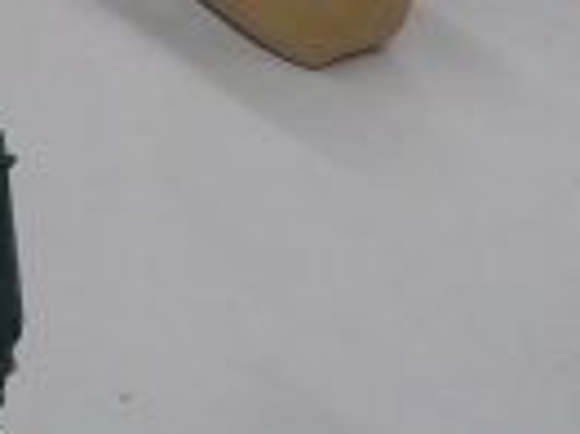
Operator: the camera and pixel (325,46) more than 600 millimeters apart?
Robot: no
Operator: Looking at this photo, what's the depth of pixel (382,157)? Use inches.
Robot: 11.6 inches
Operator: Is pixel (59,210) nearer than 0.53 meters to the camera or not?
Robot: yes
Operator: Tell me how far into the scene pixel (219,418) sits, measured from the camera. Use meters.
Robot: 0.203 meters
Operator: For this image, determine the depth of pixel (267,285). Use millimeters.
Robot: 237 millimeters
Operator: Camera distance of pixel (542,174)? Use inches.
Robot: 12.4 inches
